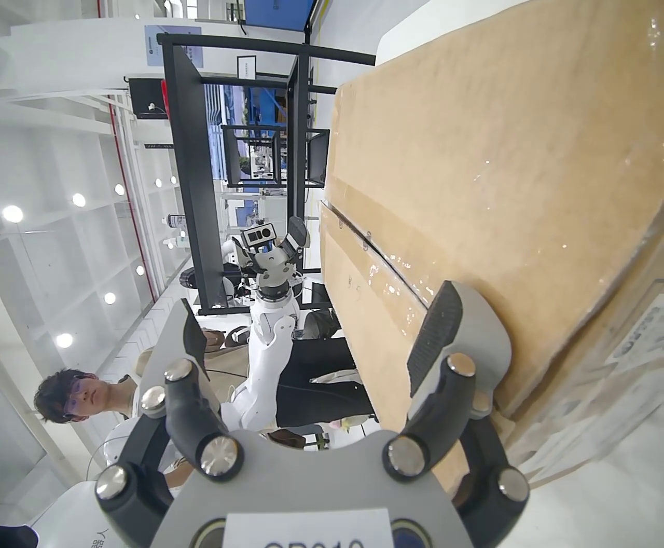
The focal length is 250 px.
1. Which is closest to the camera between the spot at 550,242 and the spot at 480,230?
The spot at 550,242.
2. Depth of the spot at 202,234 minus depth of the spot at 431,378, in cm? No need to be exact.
Approx. 71 centimeters.
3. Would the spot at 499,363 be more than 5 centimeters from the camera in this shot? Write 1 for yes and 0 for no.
1
